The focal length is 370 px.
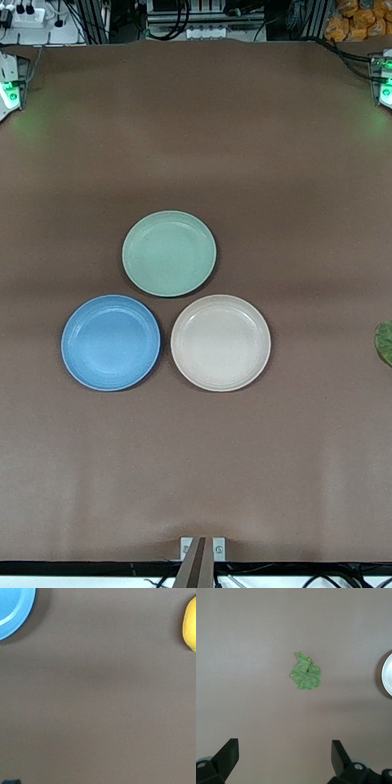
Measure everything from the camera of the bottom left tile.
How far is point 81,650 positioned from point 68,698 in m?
0.086

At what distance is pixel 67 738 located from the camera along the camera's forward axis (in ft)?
2.129

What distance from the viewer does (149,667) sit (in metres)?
0.582

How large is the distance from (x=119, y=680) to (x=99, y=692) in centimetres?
4.1

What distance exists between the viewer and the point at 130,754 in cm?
63.4

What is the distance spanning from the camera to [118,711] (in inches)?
24.23

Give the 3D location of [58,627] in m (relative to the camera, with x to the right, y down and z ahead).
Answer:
(-0.061, -0.095, 0.593)

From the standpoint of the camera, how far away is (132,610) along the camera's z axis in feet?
1.839

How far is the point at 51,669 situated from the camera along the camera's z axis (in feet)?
2.027

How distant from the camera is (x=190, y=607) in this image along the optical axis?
0.501 meters

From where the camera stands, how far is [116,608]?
565mm

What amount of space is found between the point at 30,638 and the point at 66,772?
0.791ft

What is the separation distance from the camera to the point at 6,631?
1.941 ft

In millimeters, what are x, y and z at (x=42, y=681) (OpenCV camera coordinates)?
(-91, -8, 628)

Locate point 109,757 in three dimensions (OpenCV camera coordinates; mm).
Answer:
(22, 121, 643)

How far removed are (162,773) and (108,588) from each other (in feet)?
1.060

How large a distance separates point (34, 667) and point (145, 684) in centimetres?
18.5
